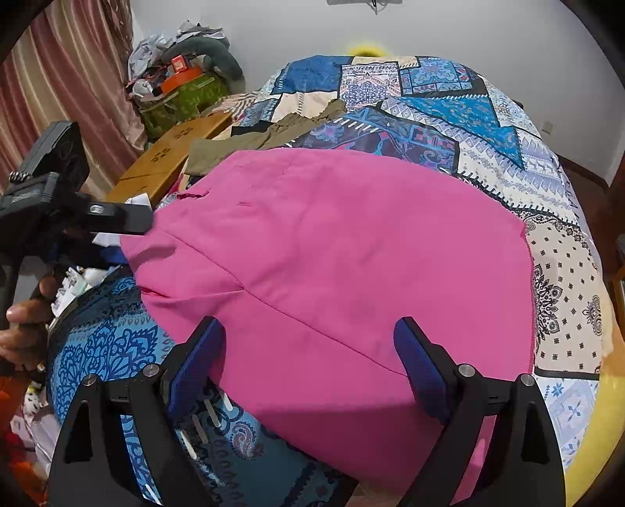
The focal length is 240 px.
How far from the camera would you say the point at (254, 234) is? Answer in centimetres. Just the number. 14.6
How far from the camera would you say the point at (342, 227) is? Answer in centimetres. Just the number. 14.7
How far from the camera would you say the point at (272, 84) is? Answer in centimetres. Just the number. 60.9
